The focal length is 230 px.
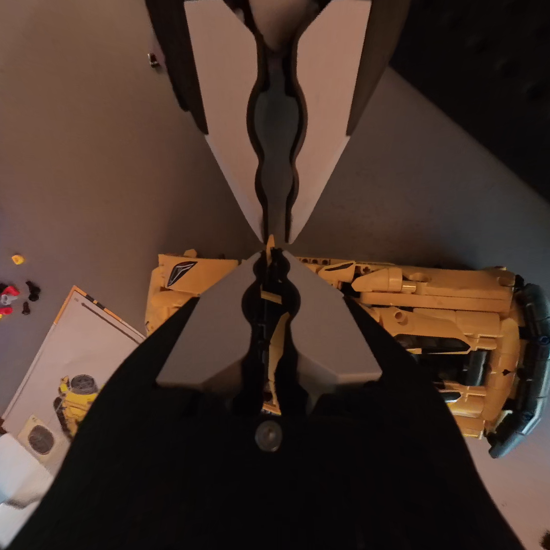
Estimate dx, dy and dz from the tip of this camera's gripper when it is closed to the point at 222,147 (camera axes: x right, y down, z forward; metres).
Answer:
(-0.025, -0.045, -0.045)

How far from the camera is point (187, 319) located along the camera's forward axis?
8.4cm

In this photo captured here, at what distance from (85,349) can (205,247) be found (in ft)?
0.55

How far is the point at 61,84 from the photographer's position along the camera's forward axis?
7.59 inches

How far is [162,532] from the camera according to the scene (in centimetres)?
3.8

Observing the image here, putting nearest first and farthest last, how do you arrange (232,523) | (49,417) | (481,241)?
(232,523) < (481,241) < (49,417)

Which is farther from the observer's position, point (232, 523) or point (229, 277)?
point (229, 277)

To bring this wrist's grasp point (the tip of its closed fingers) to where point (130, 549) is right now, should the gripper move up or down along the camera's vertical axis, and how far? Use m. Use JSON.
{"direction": "down", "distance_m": 0.058}

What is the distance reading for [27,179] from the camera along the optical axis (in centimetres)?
21.0

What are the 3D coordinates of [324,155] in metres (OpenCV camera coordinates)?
(0.024, -0.056, 0.109)

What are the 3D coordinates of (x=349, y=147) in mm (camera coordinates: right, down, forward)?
(57, -98, 176)

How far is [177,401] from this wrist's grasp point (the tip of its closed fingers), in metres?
0.11

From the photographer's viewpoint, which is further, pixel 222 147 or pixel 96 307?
pixel 96 307

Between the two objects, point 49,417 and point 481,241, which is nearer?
point 481,241

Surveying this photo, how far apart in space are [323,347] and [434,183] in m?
0.17

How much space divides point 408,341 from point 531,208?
144 millimetres

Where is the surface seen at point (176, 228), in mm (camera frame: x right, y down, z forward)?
(-86, -41, 202)

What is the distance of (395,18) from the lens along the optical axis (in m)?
0.08

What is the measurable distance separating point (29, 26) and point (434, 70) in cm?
31.4

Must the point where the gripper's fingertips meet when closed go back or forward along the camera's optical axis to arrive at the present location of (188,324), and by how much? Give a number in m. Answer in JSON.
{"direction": "back", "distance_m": 0.070}

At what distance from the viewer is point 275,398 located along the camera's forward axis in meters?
0.14

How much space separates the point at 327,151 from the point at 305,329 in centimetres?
8.3

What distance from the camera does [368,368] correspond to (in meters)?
0.07

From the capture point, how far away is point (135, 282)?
0.21 metres

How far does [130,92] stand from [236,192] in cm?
15.5

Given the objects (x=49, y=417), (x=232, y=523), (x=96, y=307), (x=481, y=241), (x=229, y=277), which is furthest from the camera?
(x=49, y=417)

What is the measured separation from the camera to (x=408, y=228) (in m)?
0.18
